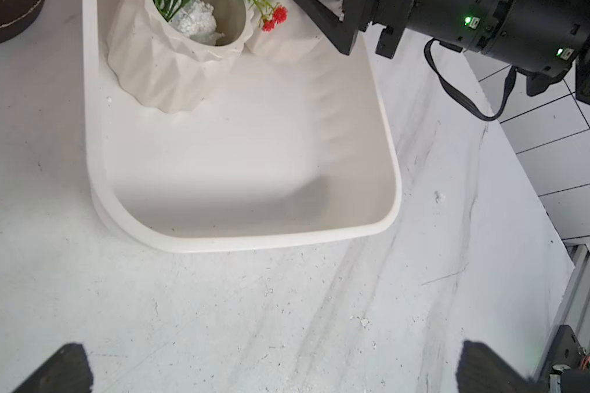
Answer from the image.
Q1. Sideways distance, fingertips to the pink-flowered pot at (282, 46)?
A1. Right 1.9 centimeters

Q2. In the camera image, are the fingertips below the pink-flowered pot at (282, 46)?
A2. Yes

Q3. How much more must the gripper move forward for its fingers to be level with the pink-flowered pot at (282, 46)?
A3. Approximately 29.5 centimeters

